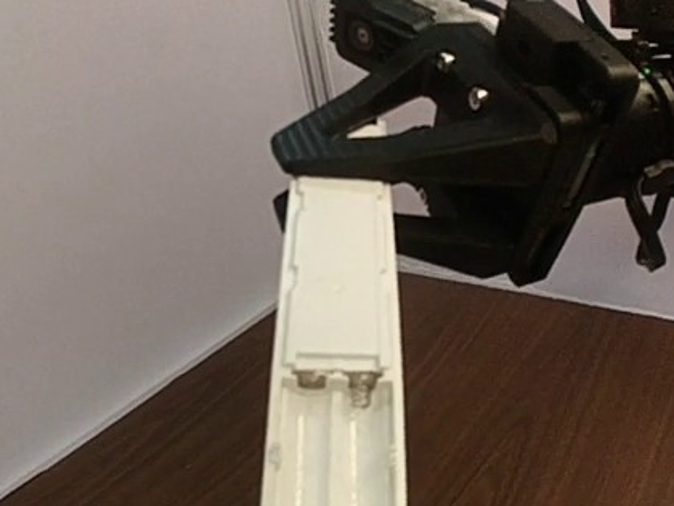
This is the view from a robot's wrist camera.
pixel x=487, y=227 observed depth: 0.179 meters
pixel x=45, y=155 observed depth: 0.550 meters
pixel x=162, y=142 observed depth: 0.672 meters
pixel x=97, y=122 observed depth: 0.595 meters
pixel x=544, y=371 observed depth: 0.569 meters
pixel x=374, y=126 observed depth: 0.174 meters
